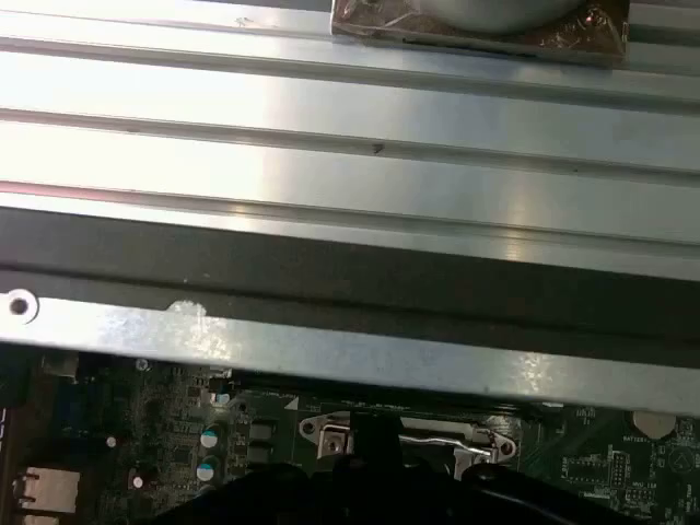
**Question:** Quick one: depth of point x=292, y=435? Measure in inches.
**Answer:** 6.9

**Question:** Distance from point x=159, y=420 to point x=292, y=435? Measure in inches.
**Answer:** 2.2

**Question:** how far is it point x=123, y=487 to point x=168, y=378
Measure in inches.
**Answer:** 1.9

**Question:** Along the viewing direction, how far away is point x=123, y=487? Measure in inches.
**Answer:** 6.9

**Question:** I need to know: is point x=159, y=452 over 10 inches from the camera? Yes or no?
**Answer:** no

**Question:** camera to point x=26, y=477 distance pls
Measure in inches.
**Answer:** 6.6

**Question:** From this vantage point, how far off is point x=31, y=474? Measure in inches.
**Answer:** 6.7

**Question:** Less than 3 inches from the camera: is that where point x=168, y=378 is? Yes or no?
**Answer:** no

